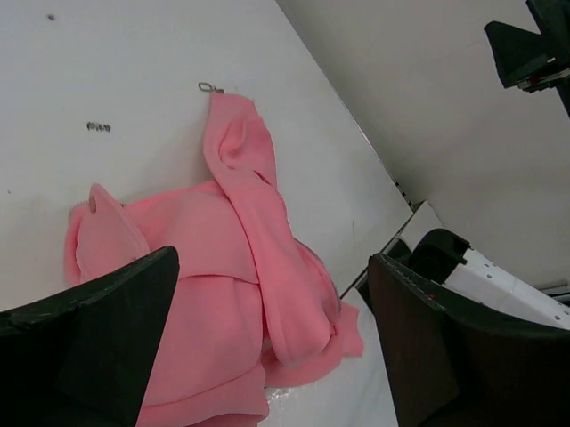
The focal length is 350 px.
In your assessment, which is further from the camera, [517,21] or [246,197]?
[517,21]

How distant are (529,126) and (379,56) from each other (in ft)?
1.152

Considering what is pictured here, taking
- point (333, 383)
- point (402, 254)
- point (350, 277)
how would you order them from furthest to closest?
point (402, 254)
point (350, 277)
point (333, 383)

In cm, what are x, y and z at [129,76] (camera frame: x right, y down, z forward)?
(-21.7, -19.7, 48.4)

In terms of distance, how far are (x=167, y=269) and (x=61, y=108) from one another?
0.378m

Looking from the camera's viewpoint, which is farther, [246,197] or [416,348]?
[246,197]

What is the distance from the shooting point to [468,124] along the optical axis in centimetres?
75.1

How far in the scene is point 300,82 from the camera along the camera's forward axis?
744 mm

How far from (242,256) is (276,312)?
0.064 metres

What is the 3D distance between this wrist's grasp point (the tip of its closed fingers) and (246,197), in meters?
0.232

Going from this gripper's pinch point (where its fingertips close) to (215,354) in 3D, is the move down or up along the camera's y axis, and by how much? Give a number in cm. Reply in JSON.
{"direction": "down", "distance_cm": 9.0}

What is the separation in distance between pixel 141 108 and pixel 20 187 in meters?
0.184

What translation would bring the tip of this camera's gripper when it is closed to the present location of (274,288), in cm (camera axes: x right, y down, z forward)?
(-0.4, 5.4, 19.4)

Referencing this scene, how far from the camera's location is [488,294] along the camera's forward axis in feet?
1.742

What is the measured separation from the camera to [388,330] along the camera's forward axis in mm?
117

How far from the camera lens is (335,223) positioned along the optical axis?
2.095ft

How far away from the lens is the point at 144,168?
447 mm

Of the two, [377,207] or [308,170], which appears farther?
[377,207]

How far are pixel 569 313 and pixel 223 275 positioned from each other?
518 millimetres

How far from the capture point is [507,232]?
786 mm

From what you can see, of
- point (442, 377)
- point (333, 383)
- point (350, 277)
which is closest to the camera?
point (442, 377)

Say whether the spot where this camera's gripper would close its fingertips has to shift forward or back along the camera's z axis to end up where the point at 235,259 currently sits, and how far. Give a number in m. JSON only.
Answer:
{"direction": "forward", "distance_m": 0.177}

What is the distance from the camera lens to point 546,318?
1.635ft

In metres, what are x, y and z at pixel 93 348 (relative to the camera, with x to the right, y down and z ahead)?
(-0.048, 0.033, 0.087)

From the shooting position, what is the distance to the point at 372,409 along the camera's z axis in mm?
525

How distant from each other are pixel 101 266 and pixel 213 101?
328 mm

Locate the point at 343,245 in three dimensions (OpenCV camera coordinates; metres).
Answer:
(0.105, 0.052, 0.629)
